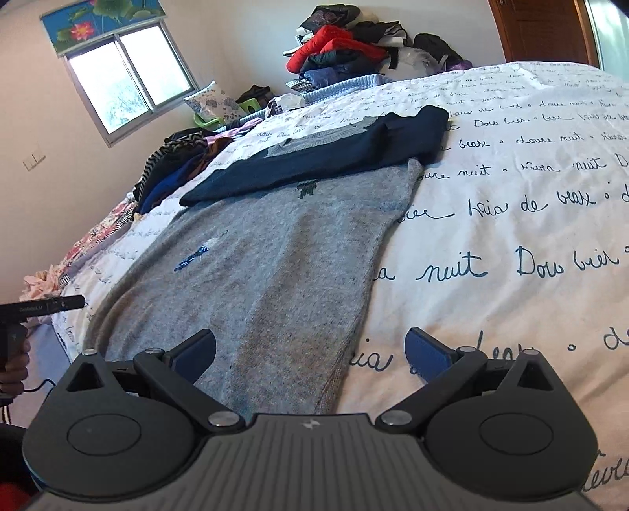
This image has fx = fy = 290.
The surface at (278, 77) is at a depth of 8.5 feet.
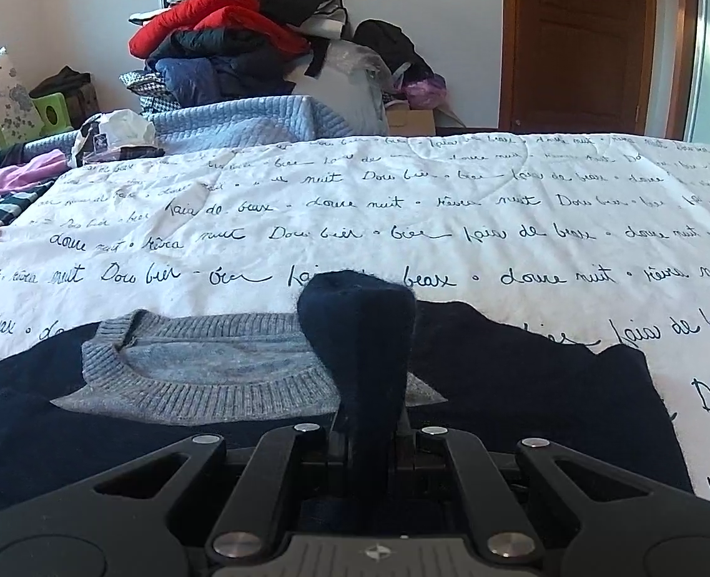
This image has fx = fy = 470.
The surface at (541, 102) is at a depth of 7.3 feet.
